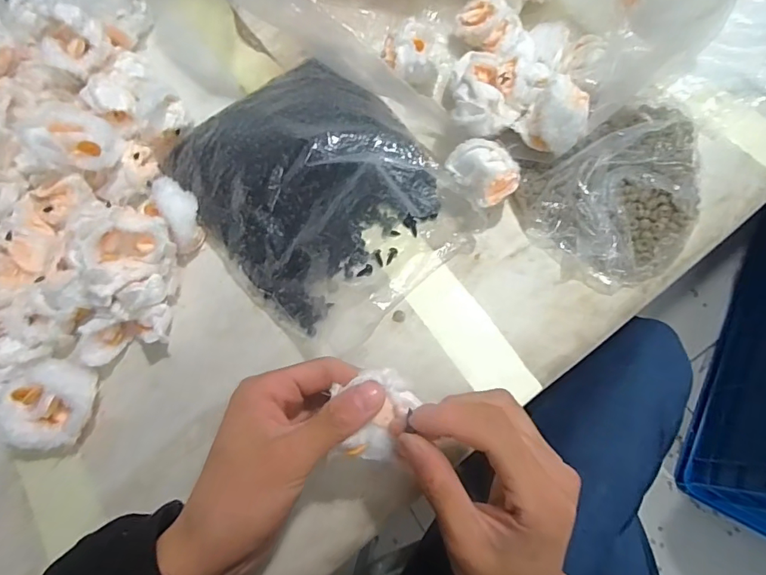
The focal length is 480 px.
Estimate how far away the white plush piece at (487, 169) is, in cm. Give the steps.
Endpoints: (462, 142), (507, 198)
Actual span ≈ 5.8 cm
Apparent span = √((507 − 462)² + (198 − 142)²) = 72 px
Depth = focal length × actual span ÷ apparent span = 480 × 5.8 ÷ 72 = 38.7 cm
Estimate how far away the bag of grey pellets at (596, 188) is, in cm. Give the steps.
Endpoints: (512, 197), (699, 197)
Actual span ≈ 15.3 cm
Apparent span = 699 − 512 = 187 px
Depth = focal length × actual span ÷ apparent span = 480 × 15.3 ÷ 187 = 39.3 cm
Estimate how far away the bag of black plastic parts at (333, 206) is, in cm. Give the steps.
Endpoints: (225, 108), (392, 308)
Actual span ≈ 21.0 cm
Apparent span = √((392 − 225)² + (308 − 108)²) = 261 px
Depth = focal length × actual span ÷ apparent span = 480 × 21.0 ÷ 261 = 38.6 cm
